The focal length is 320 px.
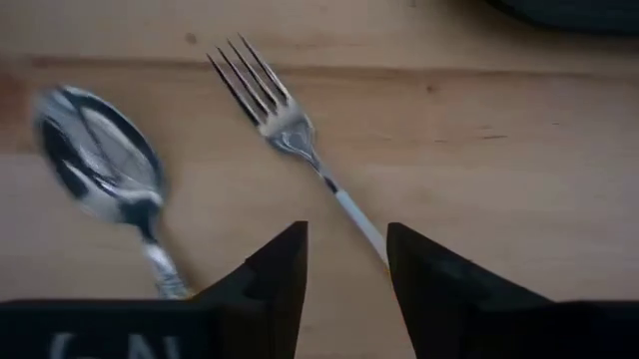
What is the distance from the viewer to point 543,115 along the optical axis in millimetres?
145

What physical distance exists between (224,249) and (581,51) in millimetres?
185

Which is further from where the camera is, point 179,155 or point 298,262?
point 179,155

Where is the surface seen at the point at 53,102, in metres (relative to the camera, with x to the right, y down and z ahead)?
(-0.120, -0.036, 0.143)

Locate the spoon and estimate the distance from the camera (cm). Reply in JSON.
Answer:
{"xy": [101, 161], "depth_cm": 14.3}

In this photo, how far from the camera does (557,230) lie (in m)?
0.14

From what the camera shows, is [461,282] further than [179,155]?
No

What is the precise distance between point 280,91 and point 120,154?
3.02 inches

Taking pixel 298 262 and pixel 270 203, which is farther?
pixel 270 203

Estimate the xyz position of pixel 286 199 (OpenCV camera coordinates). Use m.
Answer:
(-0.016, 0.008, 0.147)

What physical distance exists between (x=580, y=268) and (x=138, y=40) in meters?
0.23

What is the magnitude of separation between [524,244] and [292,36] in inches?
5.56

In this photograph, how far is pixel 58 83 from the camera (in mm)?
146

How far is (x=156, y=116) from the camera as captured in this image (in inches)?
5.77

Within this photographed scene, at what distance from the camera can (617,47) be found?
0.473ft

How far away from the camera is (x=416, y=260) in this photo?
8.1cm

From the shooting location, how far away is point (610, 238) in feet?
0.48

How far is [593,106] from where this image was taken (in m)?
0.15

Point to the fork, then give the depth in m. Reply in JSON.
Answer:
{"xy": [285, 124], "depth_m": 0.144}
